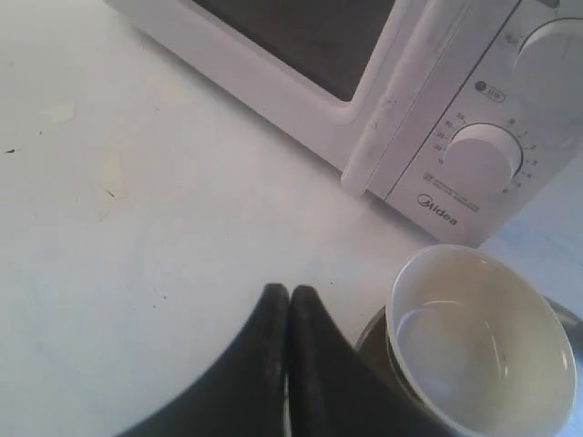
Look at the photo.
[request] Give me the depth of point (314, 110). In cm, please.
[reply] approximately 36.6 centimeters
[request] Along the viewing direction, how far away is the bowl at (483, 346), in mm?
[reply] approximately 324 millimeters
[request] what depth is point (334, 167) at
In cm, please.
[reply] approximately 41.2 centimeters
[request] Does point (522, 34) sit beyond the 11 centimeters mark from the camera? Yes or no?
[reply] yes
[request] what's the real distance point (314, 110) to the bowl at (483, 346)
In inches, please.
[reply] approximately 8.6 inches
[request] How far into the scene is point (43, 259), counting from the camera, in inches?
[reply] approximately 11.9 inches
